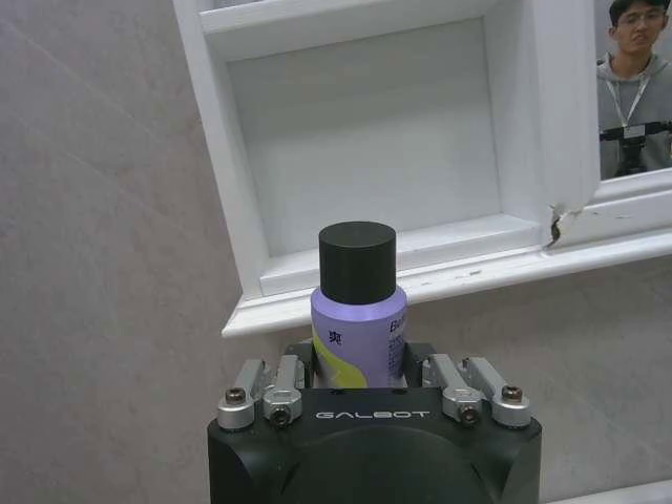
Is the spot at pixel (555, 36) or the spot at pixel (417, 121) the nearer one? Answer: The spot at pixel (555, 36)
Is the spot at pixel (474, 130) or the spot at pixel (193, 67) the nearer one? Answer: The spot at pixel (193, 67)
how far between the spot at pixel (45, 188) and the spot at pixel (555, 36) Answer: Roughly 0.518 metres
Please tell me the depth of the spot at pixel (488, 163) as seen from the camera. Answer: Roughly 0.456 metres
